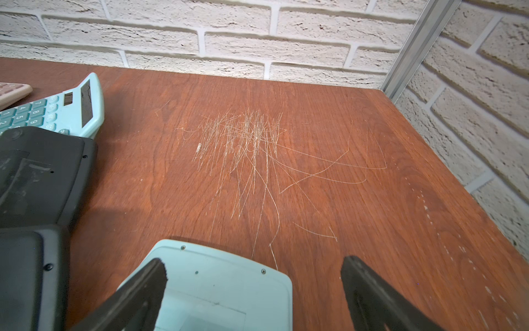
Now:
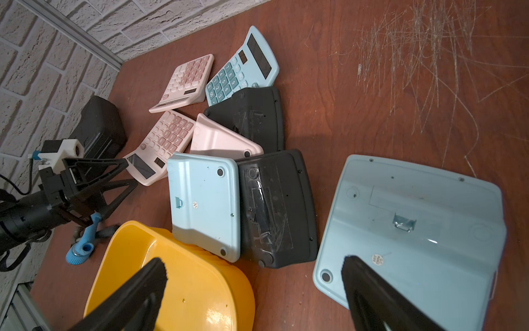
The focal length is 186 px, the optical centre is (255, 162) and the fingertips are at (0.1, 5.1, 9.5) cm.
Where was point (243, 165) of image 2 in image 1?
out of view
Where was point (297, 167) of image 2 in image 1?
[44, 259]
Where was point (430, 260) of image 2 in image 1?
out of view
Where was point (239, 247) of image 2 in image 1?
out of view
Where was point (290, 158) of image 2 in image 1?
[34, 243]
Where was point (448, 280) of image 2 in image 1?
out of view
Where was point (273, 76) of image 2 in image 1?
[91, 126]
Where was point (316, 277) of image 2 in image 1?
out of view
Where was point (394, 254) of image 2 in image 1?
out of view
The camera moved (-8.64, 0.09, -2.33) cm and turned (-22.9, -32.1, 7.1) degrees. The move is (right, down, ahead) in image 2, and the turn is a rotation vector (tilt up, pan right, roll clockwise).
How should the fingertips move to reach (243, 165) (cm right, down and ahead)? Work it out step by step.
Same point in image 1: out of view, so can't triangulate
Estimated depth ~ 20.9 cm
Right of the camera = (x - centre x) * depth / focal length = (243 - 255) * 20.9 / 186 = -1.3 cm
Down from the camera = (y - centre y) * depth / focal length = (165 - 162) * 20.9 / 186 = 0.3 cm
Offset = (right, down, depth) - fingertips = (-1.3, 0.3, 20.9) - (0.1, 5.1, 9.5) = (-1.4, -4.8, 11.4) cm
Would the fingertips close on that exact spot? no
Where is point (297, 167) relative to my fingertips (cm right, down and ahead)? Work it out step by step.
Same point in image 1: (44, 259)
Lens distortion: small
Corrected for the turn = (44, 259) rotated by (22.9, 32.1, -7.1) degrees = (214, 172)
Parallax in x = 214 - 297 = -83 px
Pixels from centre = 214 - 255 = -41 px
Depth = (focal length * move right - pixels from centre * move ahead) / parallax = (186 * (-8.64) - (-41) * (-2.33)) / (-83) = (-1607.04 - 95.53) / (-83) = -1702.57 / (-83) = 20.5 cm
Right of the camera = (x - centre x) * depth / focal length = (297 - 255) * 20.5 / 186 = 4.6 cm
Down from the camera = (y - centre y) * depth / focal length = (167 - 162) * 20.5 / 186 = 0.6 cm
Offset = (right, down, depth) - fingertips = (4.6, 0.6, 20.5) - (0.1, 5.1, 9.5) = (4.5, -4.5, 11.0) cm
Would the fingertips close on that exact spot? no
